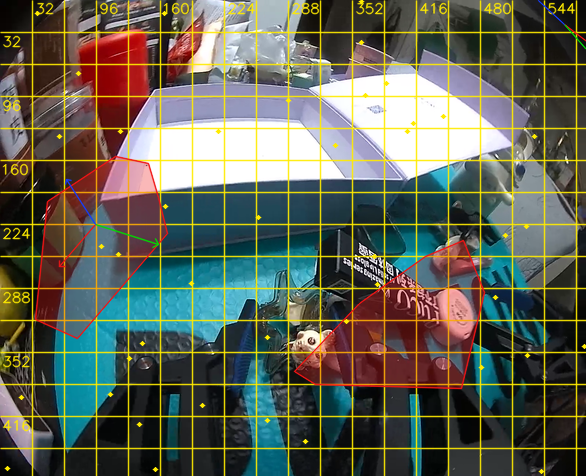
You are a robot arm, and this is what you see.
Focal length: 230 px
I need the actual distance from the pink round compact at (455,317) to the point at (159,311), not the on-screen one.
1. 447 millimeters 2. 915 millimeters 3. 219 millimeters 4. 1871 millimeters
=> 3.
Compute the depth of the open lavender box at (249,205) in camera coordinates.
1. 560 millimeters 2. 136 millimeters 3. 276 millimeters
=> 2.
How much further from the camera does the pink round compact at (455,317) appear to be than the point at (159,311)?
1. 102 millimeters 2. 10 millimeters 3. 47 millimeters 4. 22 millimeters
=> 4.
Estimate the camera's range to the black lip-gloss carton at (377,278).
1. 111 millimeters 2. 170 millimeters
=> 1.
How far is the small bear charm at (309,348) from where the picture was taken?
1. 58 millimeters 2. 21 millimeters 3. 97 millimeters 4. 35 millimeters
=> 3.
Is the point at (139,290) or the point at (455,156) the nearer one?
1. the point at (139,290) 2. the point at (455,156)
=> 1.
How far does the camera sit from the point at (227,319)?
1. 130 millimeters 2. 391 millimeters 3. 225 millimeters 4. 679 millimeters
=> 1.
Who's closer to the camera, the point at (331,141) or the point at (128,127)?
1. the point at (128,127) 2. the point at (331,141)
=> 1.
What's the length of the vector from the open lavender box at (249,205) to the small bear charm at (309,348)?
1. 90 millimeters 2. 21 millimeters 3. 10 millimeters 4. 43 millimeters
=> 1.
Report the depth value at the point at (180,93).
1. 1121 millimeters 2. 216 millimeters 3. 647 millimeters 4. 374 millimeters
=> 2.
